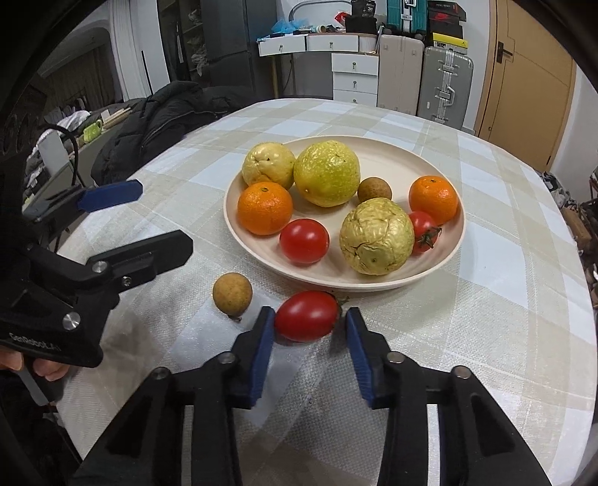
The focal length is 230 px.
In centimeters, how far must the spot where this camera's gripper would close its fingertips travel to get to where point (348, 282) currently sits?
3.6

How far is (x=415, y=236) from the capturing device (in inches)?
5.67

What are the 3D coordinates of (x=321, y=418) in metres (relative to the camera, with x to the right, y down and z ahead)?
(0.006, 0.085, 0.100)

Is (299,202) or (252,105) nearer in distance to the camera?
(299,202)

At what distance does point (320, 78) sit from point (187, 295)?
2342 millimetres

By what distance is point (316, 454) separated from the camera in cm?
8.7

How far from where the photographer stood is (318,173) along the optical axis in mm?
159

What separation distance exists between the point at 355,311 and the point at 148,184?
1.078 ft

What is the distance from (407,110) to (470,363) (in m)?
1.897

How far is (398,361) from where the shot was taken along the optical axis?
0.243 feet

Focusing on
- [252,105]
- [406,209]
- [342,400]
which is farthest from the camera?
[252,105]

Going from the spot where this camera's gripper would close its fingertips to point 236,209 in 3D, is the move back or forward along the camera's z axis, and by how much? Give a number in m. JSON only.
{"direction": "forward", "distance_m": 0.047}

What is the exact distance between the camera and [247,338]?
0.305ft

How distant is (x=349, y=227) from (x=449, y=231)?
95mm

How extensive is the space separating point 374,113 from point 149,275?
0.483 m

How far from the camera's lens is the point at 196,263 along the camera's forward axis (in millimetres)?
166

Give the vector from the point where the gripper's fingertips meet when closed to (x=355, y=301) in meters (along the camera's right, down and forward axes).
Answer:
(0.029, -0.009, 0.015)

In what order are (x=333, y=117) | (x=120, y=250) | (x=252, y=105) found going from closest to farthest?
1. (x=120, y=250)
2. (x=333, y=117)
3. (x=252, y=105)

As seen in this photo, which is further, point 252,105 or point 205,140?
point 252,105

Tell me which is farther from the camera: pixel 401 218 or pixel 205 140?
pixel 205 140

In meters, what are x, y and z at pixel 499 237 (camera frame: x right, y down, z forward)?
(0.193, -0.021, 0.174)

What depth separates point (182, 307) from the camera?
14.2 centimetres

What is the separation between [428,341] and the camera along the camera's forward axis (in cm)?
12.3

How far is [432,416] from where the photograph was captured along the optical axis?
0.307 ft

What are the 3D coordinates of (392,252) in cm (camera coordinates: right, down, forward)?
(4.6, -0.3, 12.2)

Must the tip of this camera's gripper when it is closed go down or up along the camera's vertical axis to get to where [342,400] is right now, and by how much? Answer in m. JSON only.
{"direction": "down", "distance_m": 0.040}

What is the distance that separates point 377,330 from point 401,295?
0.031m
